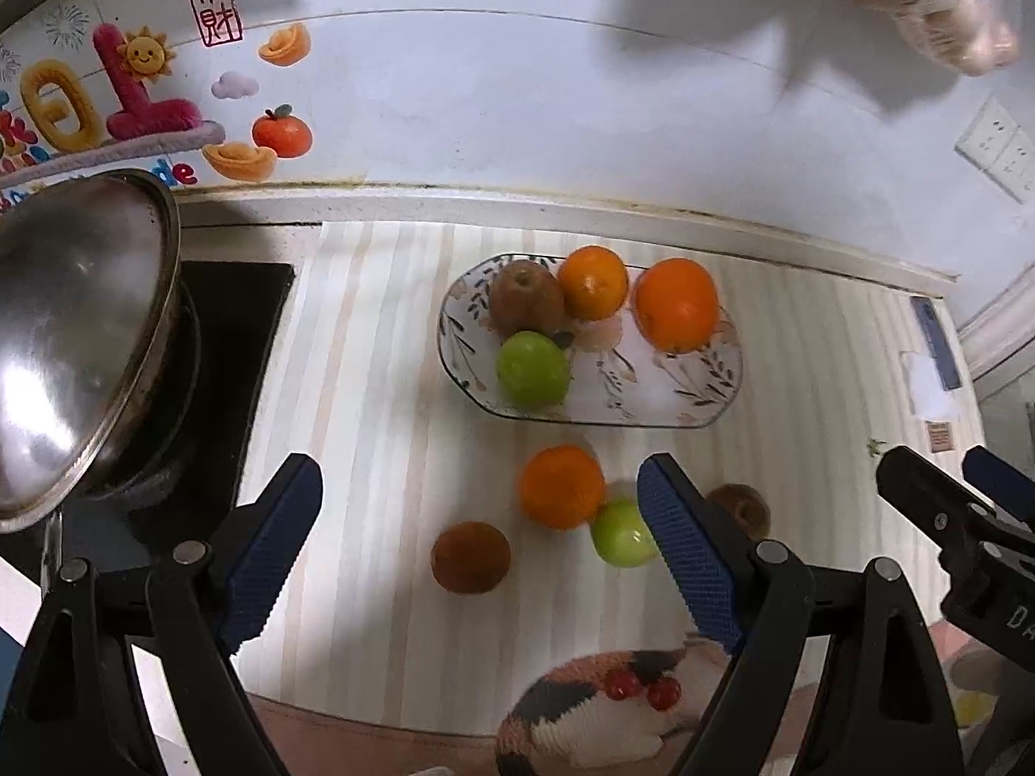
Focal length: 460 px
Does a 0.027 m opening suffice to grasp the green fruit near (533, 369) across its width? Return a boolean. False
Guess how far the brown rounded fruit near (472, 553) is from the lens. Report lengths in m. Approx. 0.280 m.
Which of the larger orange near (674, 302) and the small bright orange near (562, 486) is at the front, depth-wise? The small bright orange.
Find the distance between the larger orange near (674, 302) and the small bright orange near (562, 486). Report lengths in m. Approx. 0.173 m.
